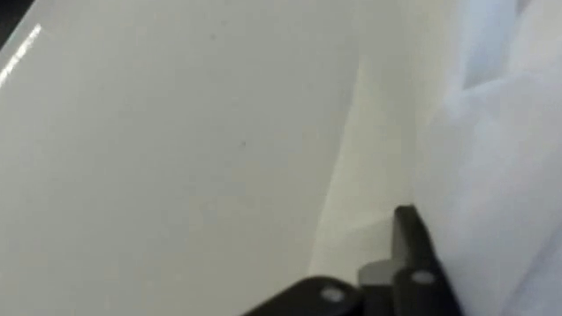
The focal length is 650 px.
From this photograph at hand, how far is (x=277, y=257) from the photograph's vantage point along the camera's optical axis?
0.202 meters

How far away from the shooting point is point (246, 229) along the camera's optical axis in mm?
203

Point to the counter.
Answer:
(178, 148)

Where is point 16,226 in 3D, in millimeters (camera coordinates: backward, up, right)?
(-229, -24, -92)

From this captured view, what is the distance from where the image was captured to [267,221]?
0.658 feet

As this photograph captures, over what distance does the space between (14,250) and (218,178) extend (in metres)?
0.084

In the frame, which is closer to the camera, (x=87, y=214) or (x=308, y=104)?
(x=308, y=104)

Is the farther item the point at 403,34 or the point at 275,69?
the point at 275,69

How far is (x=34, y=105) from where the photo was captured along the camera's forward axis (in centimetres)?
21.6

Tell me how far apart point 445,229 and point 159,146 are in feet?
0.338

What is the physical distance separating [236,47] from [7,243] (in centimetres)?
11.2

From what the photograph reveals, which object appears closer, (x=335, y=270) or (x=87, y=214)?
(x=335, y=270)

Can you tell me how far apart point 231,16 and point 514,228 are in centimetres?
10.4

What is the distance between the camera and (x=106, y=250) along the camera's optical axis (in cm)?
22.0

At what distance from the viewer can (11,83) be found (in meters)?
0.217

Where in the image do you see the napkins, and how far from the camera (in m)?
(558,148), 0.125 m

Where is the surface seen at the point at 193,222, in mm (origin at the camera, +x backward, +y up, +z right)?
(-208, -21, -28)

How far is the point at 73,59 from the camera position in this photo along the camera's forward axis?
0.682 feet

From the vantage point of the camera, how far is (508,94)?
13.6cm
